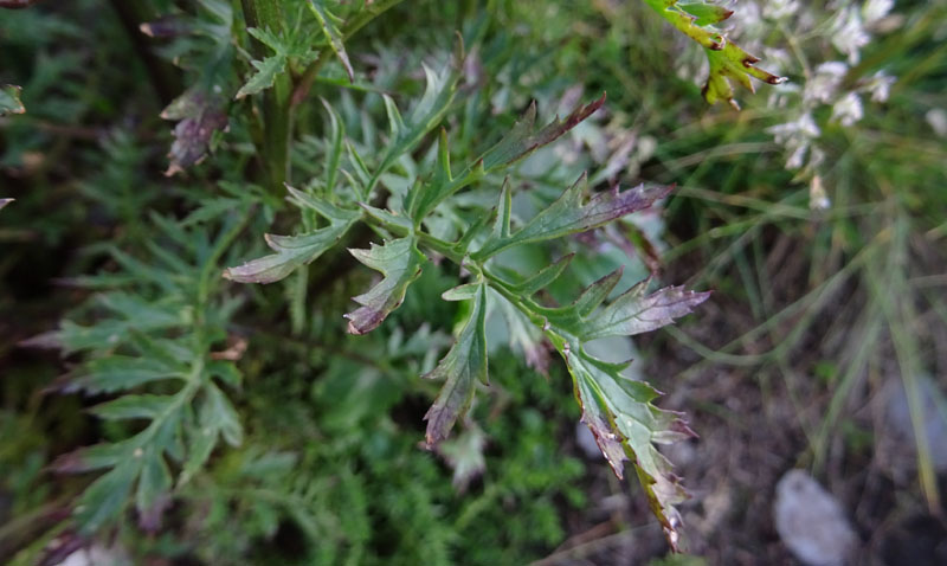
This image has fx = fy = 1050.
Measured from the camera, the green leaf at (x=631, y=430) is 24.4 cm away.
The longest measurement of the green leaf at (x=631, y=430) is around 5.3 cm.
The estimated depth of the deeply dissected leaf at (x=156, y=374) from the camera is 31.0 cm.
